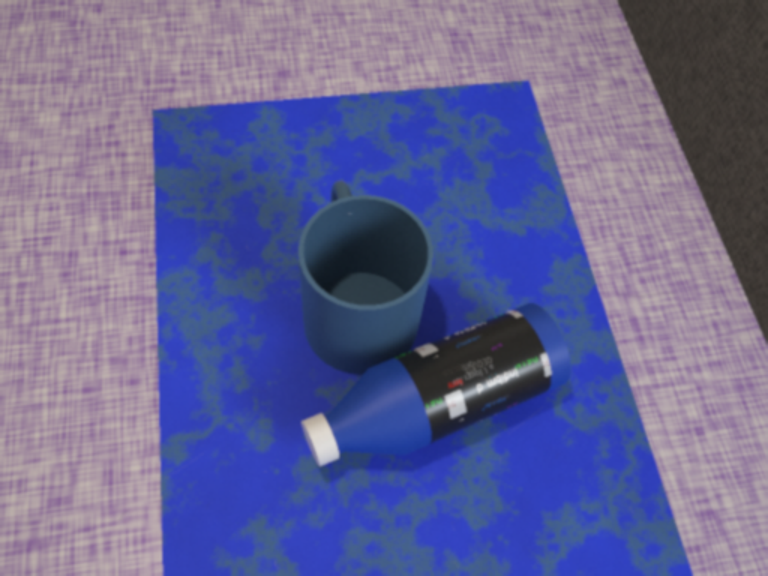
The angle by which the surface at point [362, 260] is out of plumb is 0 deg.
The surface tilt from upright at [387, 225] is 0 deg.
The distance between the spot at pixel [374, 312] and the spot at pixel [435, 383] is 0.06 m.
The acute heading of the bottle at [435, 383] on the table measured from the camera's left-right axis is 25 deg.
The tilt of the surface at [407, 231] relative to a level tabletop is 90 deg.
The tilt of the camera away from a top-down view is 29 deg.
